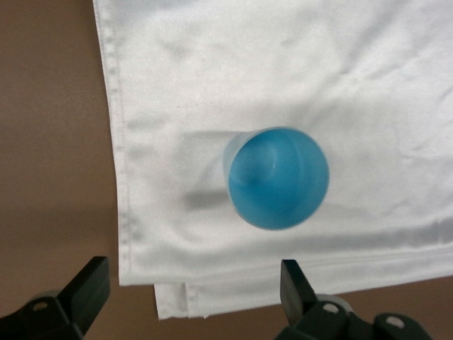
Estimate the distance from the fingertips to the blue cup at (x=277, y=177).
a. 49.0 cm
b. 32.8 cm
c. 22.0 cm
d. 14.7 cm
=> d.
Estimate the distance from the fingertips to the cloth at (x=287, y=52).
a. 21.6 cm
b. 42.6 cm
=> a.
